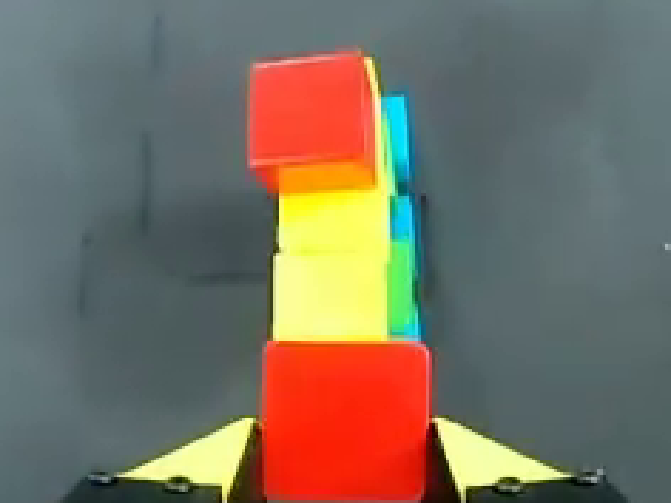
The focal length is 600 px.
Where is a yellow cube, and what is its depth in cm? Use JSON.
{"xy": [328, 294], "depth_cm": 16.8}
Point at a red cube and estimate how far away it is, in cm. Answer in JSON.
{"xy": [317, 100], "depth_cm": 15.2}
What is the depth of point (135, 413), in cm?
25.4
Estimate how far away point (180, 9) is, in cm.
30.7
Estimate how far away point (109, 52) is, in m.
0.31
